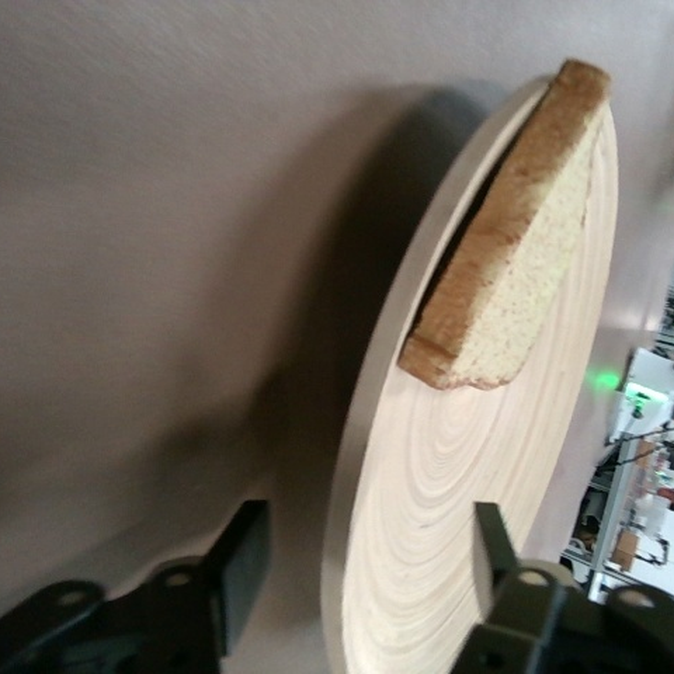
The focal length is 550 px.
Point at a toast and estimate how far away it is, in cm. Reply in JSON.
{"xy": [513, 281], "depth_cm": 19.9}
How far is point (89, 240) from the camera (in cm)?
11.5
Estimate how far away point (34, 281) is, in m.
0.108
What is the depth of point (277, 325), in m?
0.173
